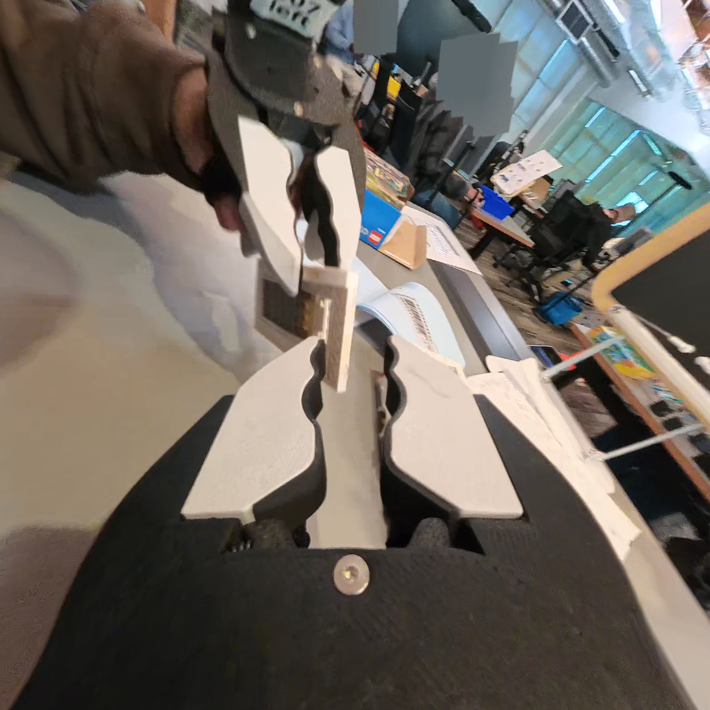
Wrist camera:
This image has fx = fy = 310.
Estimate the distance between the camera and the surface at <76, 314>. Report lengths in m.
0.233
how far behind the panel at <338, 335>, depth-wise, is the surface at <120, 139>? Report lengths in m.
0.071
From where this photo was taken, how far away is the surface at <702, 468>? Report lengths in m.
1.151
